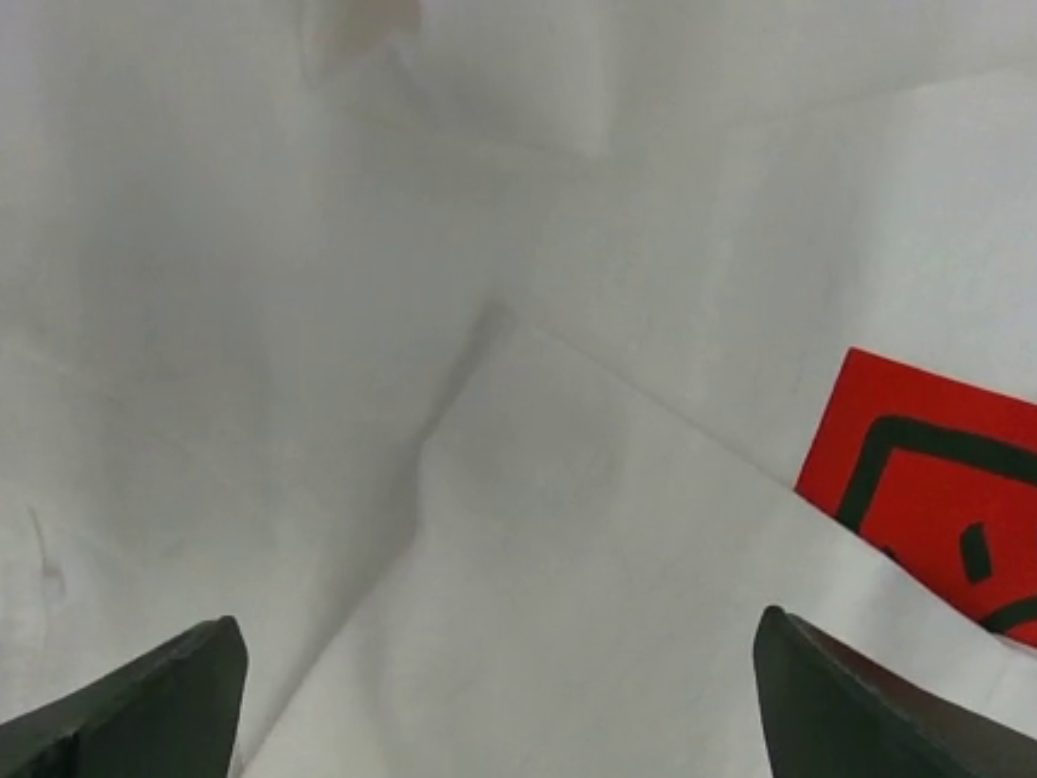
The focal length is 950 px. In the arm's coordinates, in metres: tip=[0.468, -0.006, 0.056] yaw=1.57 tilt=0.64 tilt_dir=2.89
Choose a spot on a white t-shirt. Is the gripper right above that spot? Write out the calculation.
White t-shirt: at (517, 544)
Spot straight below the gripper: (458, 565)
Gap right in the image ≈ 0.011 m
Gap up in the image ≈ 0.004 m
Image right, in the arm's axes = (cos(yaw), sin(yaw)) = (cos(1.57), sin(1.57)) = (0.001, 1.000)
Image up, in the arm's axes = (-sin(yaw), cos(yaw)) = (-1.000, 0.001)
Move = gap right · image right + gap up · image up = 0.011 · (0.001, 1.000) + 0.004 · (-1.000, 0.001) = (-0.004, 0.011) m
New position = tip + move = (0.468, -0.006) + (-0.004, 0.011) = (0.464, 0.005) m
Length of the move = √((-0.004)² + 0.011²) = 0.012 m
Lined up (within 0.02 m)? 0.012 < 0.02, so yes
